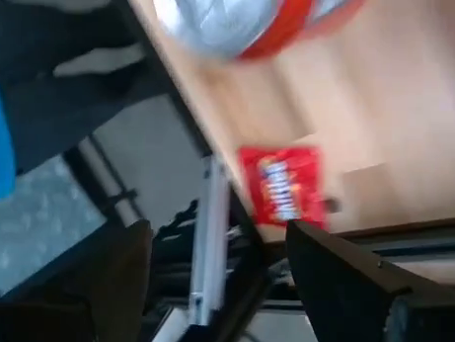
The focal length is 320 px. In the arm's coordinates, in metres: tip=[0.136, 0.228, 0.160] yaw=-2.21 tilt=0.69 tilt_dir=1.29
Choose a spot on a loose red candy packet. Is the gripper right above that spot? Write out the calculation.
Loose red candy packet: at (283, 185)
Where the gripper would land: (356, 100)
Offset right in the picture ≈ -0.037 m
Offset up in the picture ≈ -0.082 m
Picture right, in the arm's axes = (cos(yaw), sin(yaw)) = (cos(-2.21), sin(-2.21)) = (-0.597, -0.803)
Picture up, in the arm's axes = (-sin(yaw), cos(yaw)) = (0.803, -0.597)
Move = offset right × picture right + offset up × picture up = -0.037 × (-0.597, -0.803) + (-0.082) × (0.803, -0.597) = (-0.044, 0.079) m
New position = tip + move = (0.136, 0.228) + (-0.044, 0.079) = (0.092, 0.307) m
Distance to move = √((-0.044)² + 0.079²) = 0.090 m
Lined up (within 0.02 m)? 0.090 ≥ 0.02, so no
